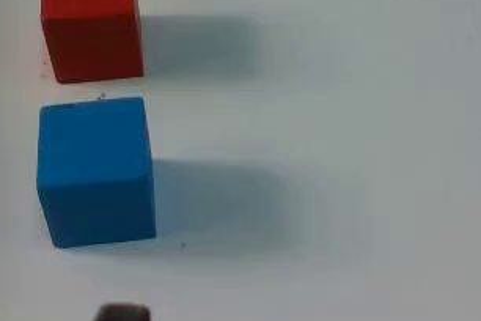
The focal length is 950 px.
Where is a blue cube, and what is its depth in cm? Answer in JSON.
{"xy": [96, 169], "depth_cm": 41.4}
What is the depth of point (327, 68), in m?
0.51
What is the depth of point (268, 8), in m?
0.54
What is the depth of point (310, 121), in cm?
48.9
